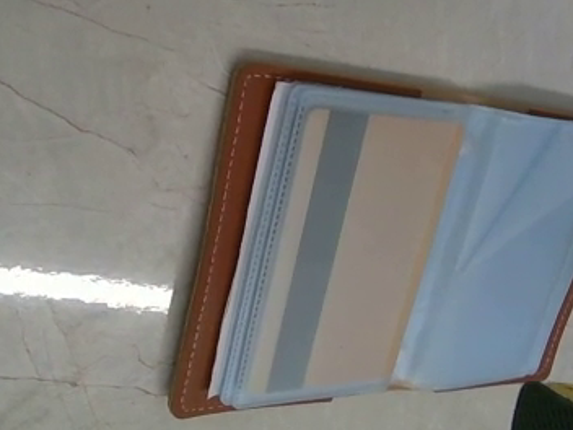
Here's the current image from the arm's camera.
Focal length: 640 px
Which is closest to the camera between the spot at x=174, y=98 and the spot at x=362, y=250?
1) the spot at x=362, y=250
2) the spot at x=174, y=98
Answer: 2
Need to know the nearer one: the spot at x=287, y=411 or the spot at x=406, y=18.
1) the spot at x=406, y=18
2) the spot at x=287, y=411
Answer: 1
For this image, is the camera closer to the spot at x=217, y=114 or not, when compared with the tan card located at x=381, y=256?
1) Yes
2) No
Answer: 1
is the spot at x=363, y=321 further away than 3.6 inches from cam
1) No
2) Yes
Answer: 2
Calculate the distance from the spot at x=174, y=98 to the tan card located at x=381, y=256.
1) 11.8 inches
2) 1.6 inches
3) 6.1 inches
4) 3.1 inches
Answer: 4
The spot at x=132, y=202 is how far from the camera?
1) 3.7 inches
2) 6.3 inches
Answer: 2
